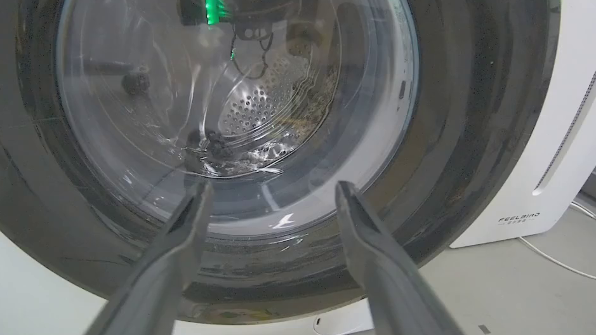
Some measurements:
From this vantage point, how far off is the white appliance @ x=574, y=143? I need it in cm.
73.5 cm
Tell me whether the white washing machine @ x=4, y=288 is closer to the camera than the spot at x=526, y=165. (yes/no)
yes
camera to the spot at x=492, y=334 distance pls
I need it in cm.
64.7 cm
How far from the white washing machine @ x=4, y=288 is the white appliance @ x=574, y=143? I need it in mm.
1089 mm
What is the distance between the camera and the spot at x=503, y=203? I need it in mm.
791 mm
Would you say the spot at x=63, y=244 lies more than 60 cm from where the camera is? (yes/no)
no
